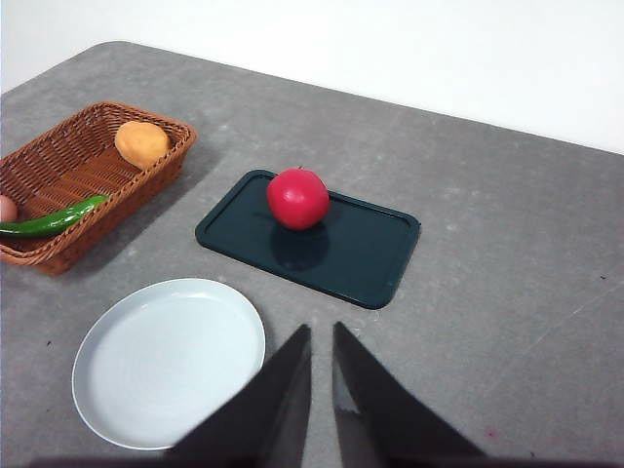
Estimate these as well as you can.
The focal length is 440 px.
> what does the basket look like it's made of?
woven brown wicker or plastic
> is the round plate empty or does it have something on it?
the round plate is empty.
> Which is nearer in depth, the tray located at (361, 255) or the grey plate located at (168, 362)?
The grey plate
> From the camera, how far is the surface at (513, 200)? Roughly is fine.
About 63 cm
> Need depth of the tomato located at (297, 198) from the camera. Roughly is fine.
About 53 cm
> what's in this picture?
a grey tabletop with a brown basket of produce, a dark tray holding a round red item, and a white plate, with dark gripper fingers at the bottom edge.
